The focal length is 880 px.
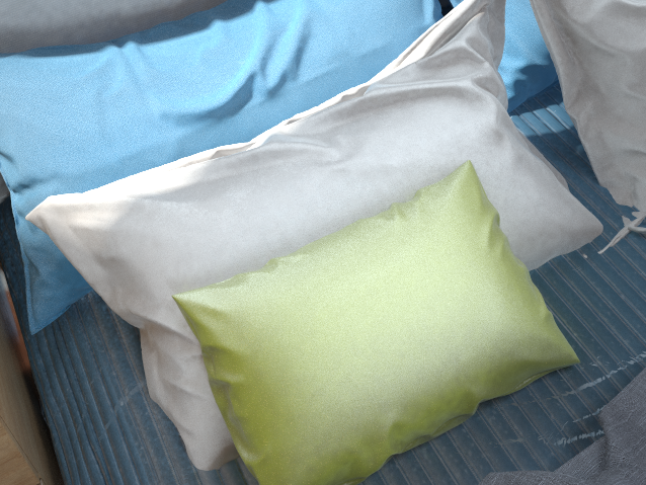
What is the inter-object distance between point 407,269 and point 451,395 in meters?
0.17

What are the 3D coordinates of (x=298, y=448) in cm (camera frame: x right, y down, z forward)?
(-3, 25, 115)

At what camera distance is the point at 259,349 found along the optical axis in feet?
3.82

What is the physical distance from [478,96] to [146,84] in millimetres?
519

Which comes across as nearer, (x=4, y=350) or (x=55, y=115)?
(x=55, y=115)

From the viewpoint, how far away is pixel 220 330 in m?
1.19

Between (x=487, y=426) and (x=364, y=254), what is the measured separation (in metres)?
0.29

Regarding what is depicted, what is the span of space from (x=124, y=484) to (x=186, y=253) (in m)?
0.32

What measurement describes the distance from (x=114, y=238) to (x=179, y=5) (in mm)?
509

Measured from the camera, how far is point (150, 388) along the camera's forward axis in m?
1.32

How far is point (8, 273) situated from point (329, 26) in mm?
714

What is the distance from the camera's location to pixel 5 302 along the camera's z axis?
5.54 feet

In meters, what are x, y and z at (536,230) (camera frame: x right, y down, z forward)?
(0.33, -0.02, 1.36)

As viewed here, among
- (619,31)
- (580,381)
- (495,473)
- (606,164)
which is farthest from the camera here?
(606,164)

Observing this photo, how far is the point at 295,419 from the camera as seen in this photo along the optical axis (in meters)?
1.15

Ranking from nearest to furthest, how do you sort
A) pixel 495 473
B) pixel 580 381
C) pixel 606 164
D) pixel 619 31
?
pixel 495 473 → pixel 580 381 → pixel 619 31 → pixel 606 164

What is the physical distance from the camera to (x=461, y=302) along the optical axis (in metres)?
1.19

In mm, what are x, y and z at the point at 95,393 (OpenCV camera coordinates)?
(-334, 216, 1375)

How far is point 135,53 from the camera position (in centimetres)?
141

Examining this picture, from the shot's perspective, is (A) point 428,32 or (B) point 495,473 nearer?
(B) point 495,473

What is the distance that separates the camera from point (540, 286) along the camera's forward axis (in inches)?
54.5

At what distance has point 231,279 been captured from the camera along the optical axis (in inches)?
48.7
